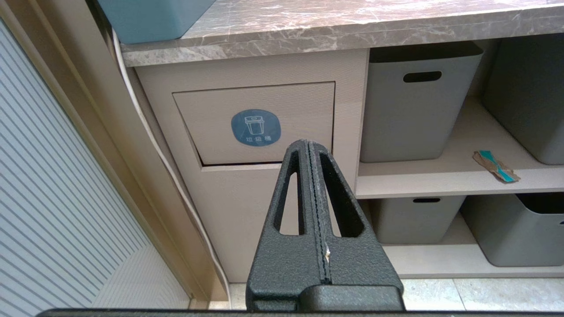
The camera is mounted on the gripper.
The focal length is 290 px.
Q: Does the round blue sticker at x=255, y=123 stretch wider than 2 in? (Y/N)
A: Y
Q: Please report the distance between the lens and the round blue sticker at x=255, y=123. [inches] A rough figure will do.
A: Roughly 23 in from the viewpoint.
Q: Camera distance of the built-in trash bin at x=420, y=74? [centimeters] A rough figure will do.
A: It's 63 cm away.
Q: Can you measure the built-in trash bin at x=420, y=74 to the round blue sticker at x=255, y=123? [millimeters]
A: It's about 380 mm.
